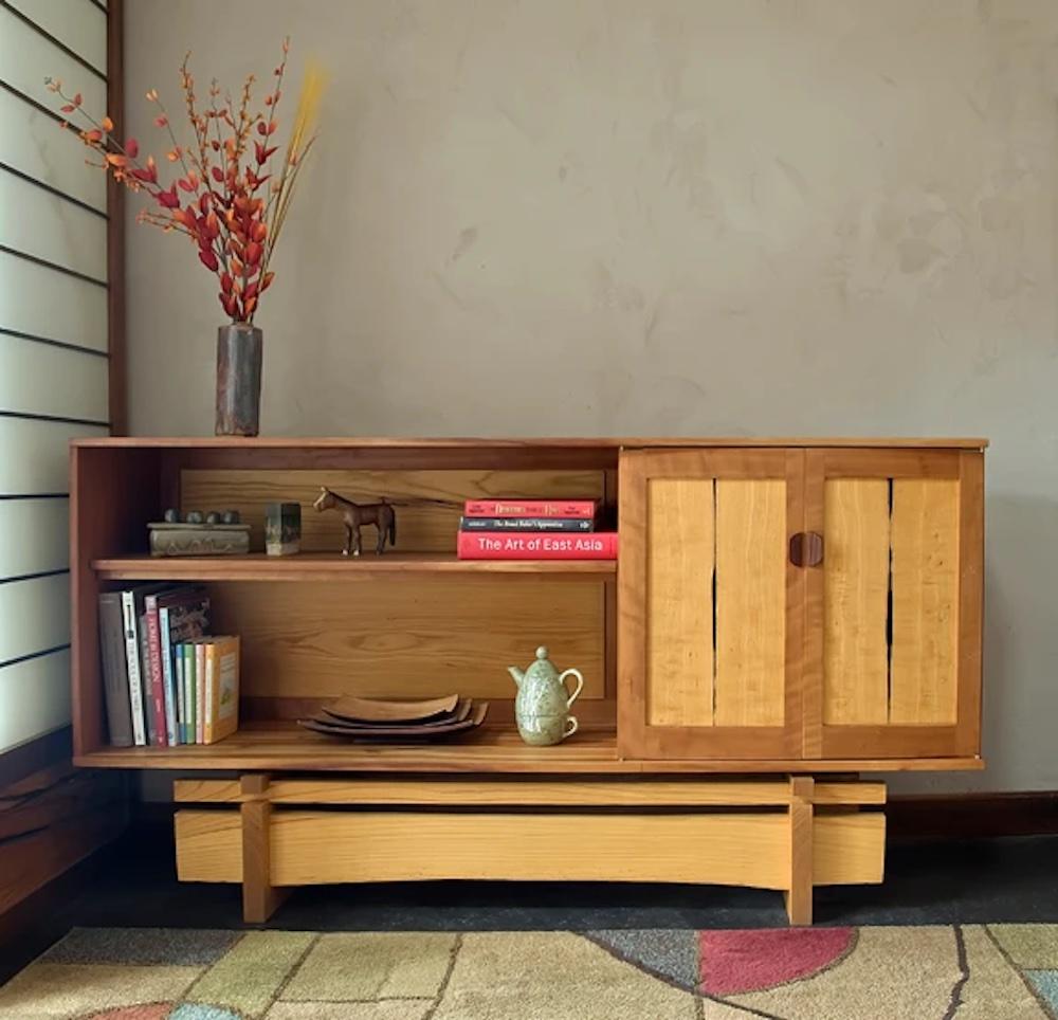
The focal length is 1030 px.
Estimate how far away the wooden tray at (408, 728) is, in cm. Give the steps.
Edges: (305, 729), (487, 716)
Real size ≈ 36.7 cm
Size in the image = √((487 - 305)² + (729 - 716)²) = 182 px
Depth = focal length · real size / size in the image = 1030 · 36.7 / 182 = 207.7 cm
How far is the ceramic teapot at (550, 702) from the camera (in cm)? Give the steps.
Edges: (543, 645), (543, 747)
Real size ≈ 20.5 cm
Size in the image = 747 - 645 = 102 px
Depth = focal length · real size / size in the image = 1030 · 20.5 / 102 = 207.0 cm
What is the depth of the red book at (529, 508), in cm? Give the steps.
Edges: (463, 509), (596, 509)
Real size ≈ 26.9 cm
Size in the image = 596 - 463 = 133 px
Depth = focal length · real size / size in the image = 1030 · 26.9 / 133 = 208.3 cm
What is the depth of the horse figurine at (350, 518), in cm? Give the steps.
Edges: (313, 508), (394, 508)
Real size ≈ 17.2 cm
Size in the image = 394 - 313 = 81 px
Depth = focal length · real size / size in the image = 1030 · 17.2 / 81 = 218.7 cm
